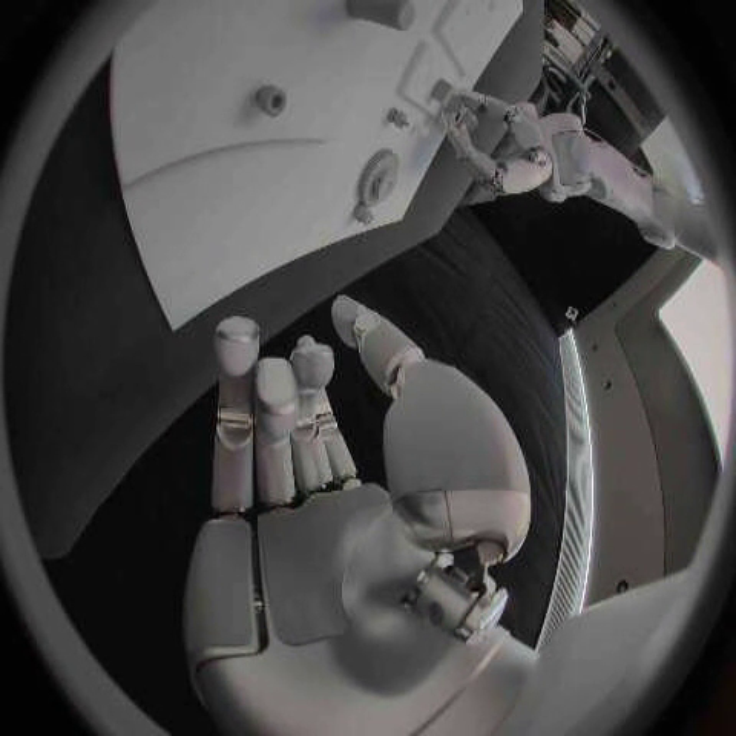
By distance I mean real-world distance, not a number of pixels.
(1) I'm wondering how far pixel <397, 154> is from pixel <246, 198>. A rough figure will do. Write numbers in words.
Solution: seven inches
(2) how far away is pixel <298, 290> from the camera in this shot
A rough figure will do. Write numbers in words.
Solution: eleven inches
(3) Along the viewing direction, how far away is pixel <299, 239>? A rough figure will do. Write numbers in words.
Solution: eight inches
